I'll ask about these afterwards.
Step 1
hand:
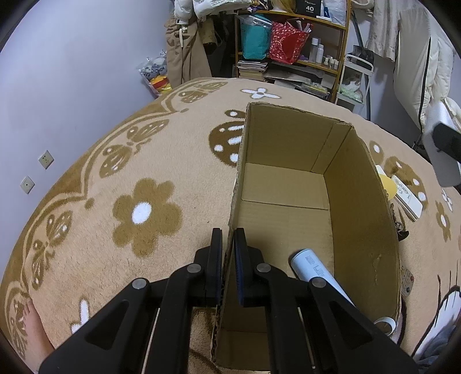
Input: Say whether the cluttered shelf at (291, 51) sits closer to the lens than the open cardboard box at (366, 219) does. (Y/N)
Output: N
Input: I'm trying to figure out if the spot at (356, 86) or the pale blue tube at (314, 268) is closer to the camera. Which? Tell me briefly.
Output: That would be the pale blue tube at (314, 268).
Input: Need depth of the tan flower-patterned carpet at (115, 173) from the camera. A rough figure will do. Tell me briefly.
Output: The depth is 287 mm.
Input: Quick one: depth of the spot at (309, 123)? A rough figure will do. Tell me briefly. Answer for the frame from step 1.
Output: The depth is 198 mm.
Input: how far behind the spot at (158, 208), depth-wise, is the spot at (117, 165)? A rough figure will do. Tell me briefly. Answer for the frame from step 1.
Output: The spot at (117, 165) sits 65 mm further back.
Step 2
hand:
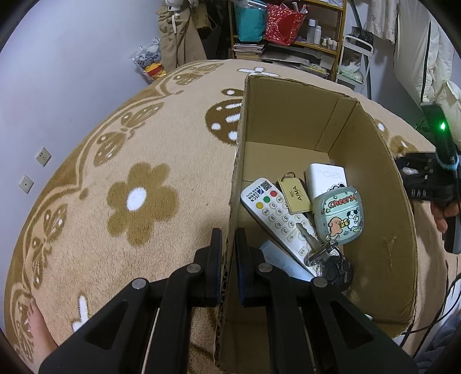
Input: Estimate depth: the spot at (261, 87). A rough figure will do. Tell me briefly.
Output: Around 175 mm.
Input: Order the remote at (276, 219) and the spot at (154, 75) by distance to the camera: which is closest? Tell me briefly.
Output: It looks like the remote at (276, 219) is nearer.
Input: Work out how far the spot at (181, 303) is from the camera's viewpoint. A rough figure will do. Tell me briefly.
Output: The depth is 56 mm.
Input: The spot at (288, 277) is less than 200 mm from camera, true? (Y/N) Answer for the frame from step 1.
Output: Y
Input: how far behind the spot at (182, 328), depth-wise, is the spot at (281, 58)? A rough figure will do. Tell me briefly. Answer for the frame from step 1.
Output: 751 mm behind.
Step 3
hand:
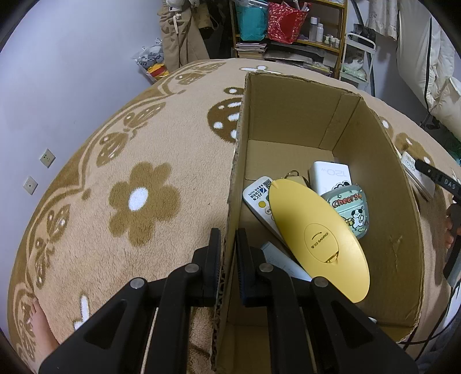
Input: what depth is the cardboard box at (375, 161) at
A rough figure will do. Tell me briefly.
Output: It's about 136 mm away.
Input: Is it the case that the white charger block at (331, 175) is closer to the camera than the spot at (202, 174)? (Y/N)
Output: Y
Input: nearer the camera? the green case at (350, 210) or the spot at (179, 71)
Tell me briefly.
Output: Going with the green case at (350, 210).
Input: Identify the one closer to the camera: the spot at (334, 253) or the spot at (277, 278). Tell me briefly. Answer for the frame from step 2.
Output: The spot at (277, 278) is in front.
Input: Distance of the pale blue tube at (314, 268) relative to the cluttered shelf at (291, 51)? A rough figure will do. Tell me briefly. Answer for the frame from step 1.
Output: Best guess: 1074 mm.
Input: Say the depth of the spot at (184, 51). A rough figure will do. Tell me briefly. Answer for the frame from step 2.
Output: I'd estimate 892 mm.
